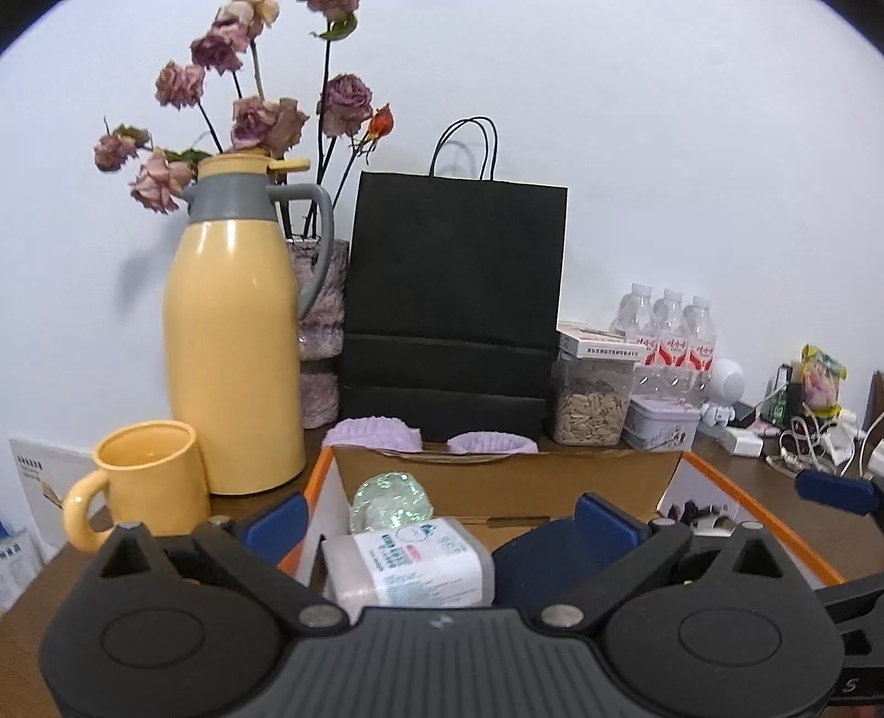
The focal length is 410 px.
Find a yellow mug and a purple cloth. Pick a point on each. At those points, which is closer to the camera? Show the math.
Yellow mug: pixel (152, 472), depth ≈ 23.3 cm
Purple cloth: pixel (375, 432), depth ≈ 36.5 cm
Depths: 23.3 < 36.5
Closer to the camera: yellow mug
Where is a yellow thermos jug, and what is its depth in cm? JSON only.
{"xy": [235, 305], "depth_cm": 30.0}
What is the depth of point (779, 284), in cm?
57.4
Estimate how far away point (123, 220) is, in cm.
49.2
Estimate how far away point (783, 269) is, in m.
0.565
